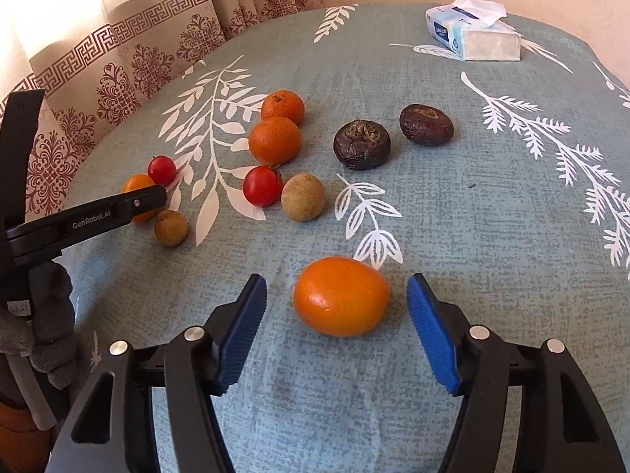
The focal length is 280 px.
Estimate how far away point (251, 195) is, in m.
0.176
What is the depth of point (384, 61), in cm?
29.5
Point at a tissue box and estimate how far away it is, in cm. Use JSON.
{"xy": [475, 34], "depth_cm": 24.7}
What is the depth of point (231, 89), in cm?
32.5
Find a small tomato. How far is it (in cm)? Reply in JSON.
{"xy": [260, 185], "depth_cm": 17.4}
